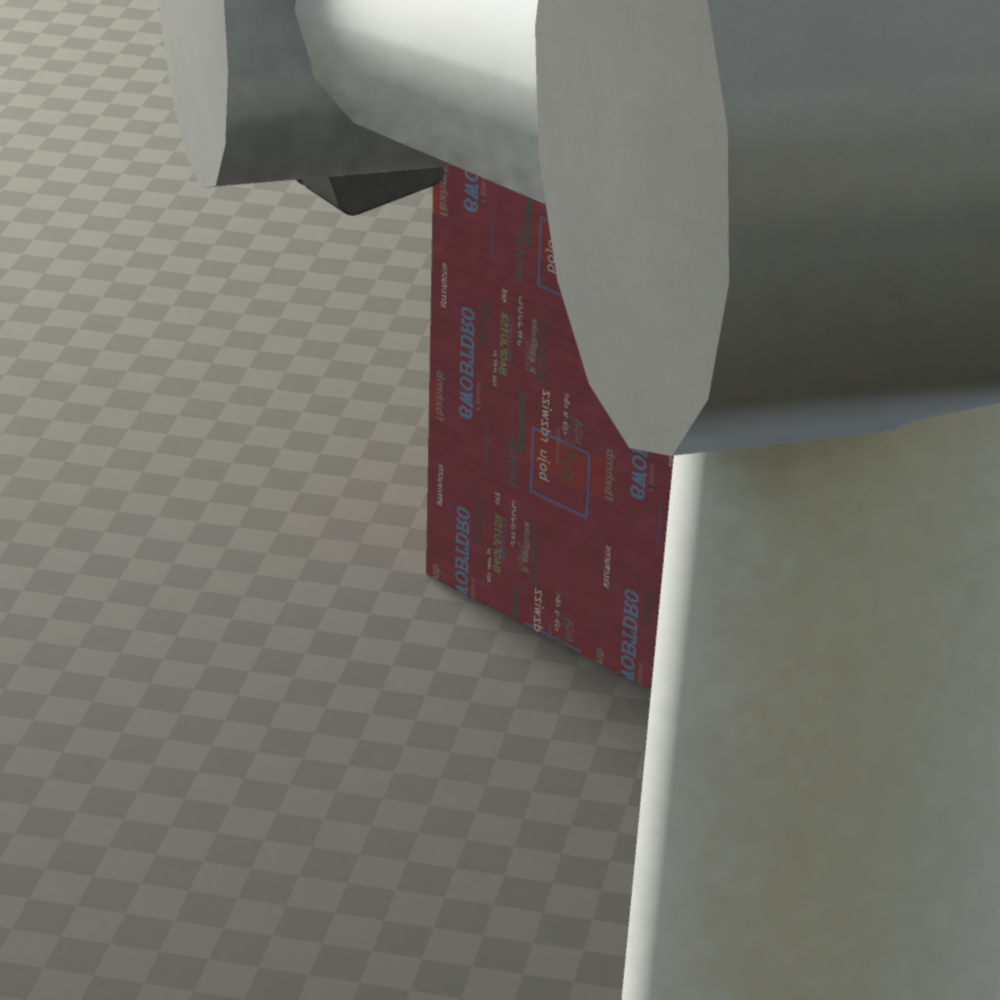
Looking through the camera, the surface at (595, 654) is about 105.8 centimeters away.
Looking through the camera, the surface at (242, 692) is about 103.8 centimeters away.
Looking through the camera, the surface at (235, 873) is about 95.1 centimeters away.
